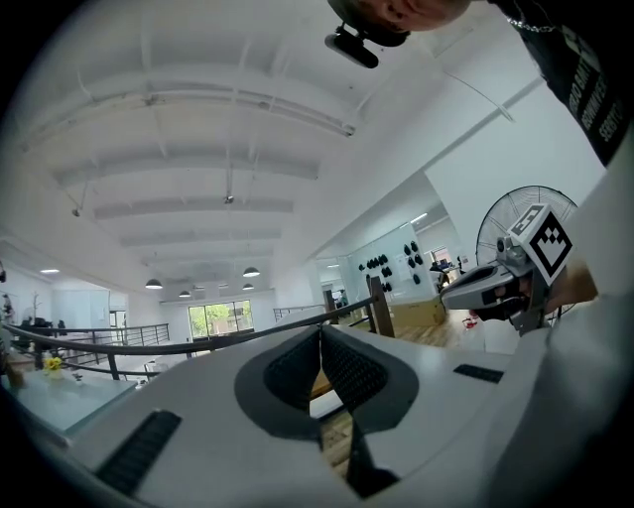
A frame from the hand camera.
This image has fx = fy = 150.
depth check: the spot at pixel [198, 225] beyond the spot at pixel [444, 340]?
Answer:
yes
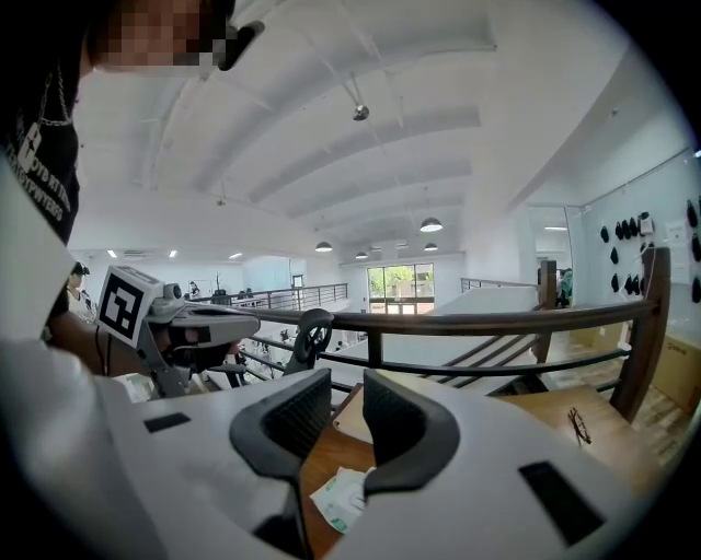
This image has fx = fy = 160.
depth check: the spot at pixel [302, 324] beyond the spot at pixel [226, 347]?
Answer:
yes
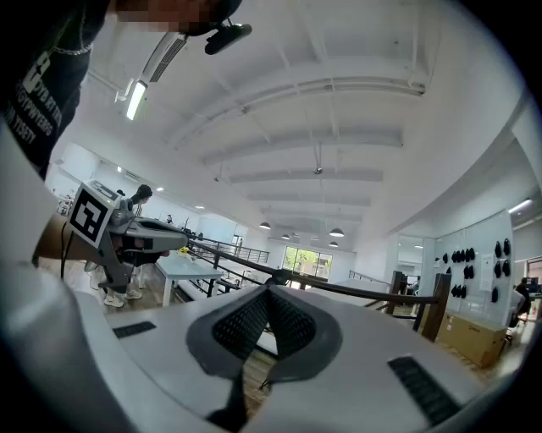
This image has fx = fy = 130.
depth check: the spot at pixel [388, 198] beyond the spot at pixel [282, 185]?
Answer:
no
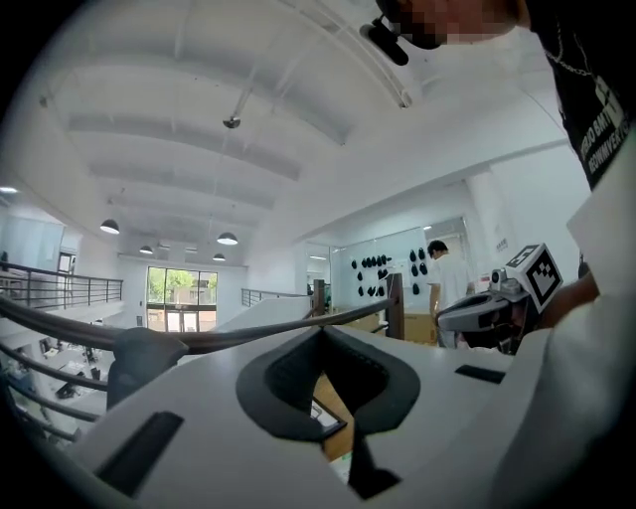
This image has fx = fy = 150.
depth check: the spot at pixel [194, 282] beyond the spot at pixel [193, 182]?
Answer:
yes
